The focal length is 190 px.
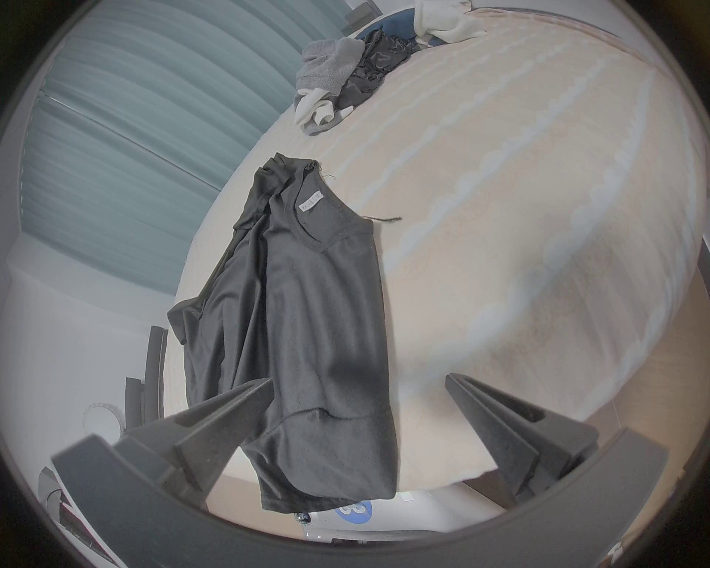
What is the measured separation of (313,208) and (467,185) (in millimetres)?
157

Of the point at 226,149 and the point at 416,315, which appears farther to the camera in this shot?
the point at 226,149

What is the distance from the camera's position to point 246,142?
110.4cm

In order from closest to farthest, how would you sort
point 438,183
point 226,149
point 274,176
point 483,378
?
point 483,378 < point 438,183 < point 274,176 < point 226,149

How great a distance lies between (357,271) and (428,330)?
0.06m

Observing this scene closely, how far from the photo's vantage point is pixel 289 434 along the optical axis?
0.417 feet

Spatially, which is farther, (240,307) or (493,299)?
(240,307)

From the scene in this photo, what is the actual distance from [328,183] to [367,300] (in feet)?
0.54

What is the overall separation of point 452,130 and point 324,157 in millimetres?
182

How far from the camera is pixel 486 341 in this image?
0.08 m

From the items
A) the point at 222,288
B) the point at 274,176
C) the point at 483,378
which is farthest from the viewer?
the point at 222,288

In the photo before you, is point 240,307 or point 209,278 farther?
point 209,278

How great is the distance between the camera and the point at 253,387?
0.07 meters

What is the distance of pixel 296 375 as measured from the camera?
0.14 m

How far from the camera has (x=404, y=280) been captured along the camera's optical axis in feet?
0.39

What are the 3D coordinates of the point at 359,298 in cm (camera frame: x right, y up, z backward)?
(0.4, -1.0, -12.9)

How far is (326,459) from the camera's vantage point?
10.3 cm

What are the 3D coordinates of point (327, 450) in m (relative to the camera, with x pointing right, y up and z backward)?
(-0.019, -0.114, -0.105)

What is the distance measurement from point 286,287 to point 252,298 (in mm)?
69

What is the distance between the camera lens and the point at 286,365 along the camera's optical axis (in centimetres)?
15.3

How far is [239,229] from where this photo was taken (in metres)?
0.32

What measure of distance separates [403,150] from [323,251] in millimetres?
127

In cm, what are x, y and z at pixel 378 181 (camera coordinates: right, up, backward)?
(2.3, 9.8, -16.7)
